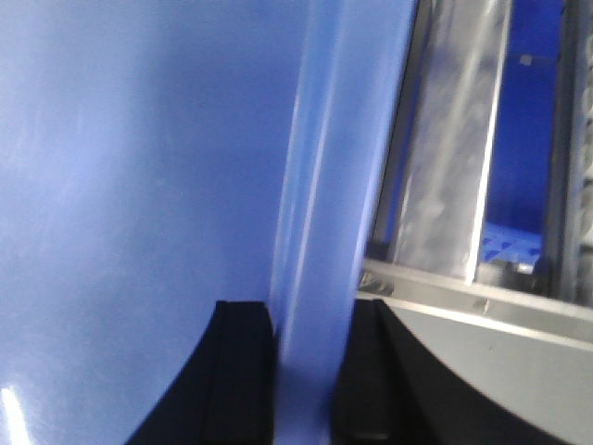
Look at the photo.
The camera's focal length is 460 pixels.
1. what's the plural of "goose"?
geese
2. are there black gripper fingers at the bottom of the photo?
yes, there are
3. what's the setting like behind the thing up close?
there are shiny metallic bars with deep blue between them, above a plain grey surface.
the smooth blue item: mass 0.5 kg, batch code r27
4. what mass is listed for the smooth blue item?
0.5 kg
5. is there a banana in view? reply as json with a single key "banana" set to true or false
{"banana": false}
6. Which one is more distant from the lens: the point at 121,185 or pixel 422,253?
Of the point at 121,185 and pixel 422,253, the more distant from the viewpoint is pixel 422,253.
